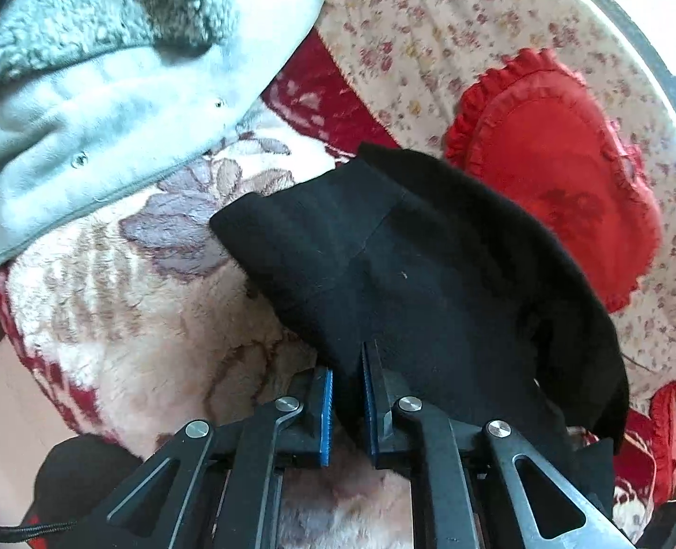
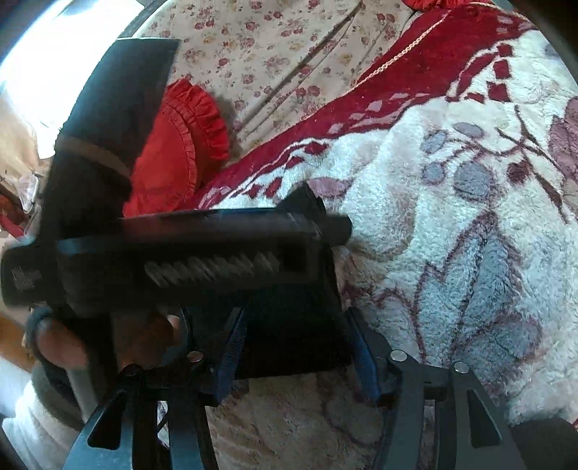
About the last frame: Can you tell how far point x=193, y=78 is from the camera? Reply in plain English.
Estimated at 37.0 cm.
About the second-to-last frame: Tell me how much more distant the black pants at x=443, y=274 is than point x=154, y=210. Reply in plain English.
My estimate is 4.5 cm.
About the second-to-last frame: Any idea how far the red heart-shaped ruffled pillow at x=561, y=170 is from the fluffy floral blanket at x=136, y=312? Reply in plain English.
It comes to 45.4 cm.
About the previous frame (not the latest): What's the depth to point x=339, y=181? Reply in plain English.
Its depth is about 22.8 cm.
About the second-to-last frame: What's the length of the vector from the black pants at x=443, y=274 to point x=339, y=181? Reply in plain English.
roughly 11.1 cm
